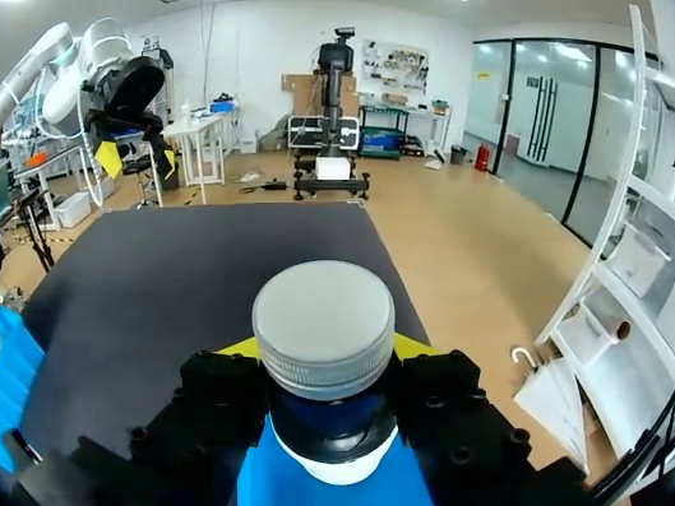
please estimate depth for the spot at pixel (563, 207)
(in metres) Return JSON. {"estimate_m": 2.37}
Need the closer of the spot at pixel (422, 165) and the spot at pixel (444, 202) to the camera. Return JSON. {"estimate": "spot at pixel (444, 202)"}
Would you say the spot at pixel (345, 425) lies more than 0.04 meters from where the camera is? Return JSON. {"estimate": true}
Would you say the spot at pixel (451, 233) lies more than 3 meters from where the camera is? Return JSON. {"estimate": false}
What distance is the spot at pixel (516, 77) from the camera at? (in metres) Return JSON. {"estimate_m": 2.61}
